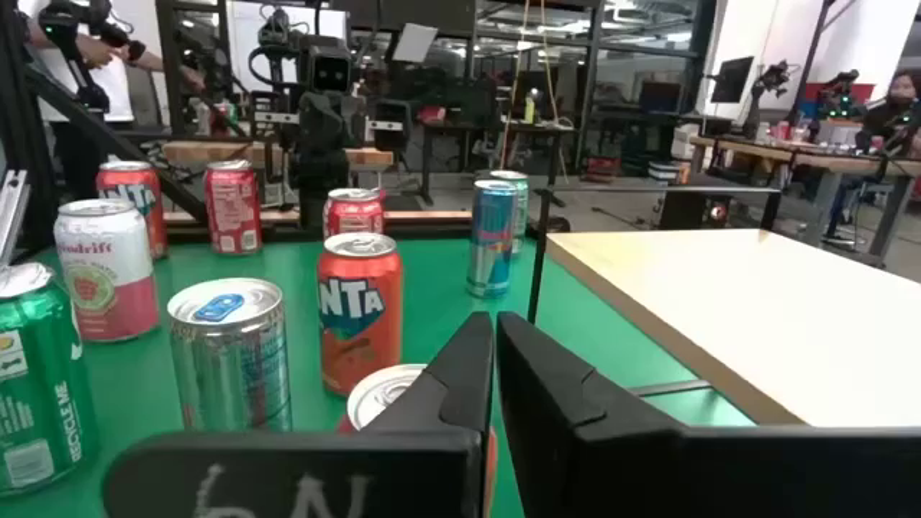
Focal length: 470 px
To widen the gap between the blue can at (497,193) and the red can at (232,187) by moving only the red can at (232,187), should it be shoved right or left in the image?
left

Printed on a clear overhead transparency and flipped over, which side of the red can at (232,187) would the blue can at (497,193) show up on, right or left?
left

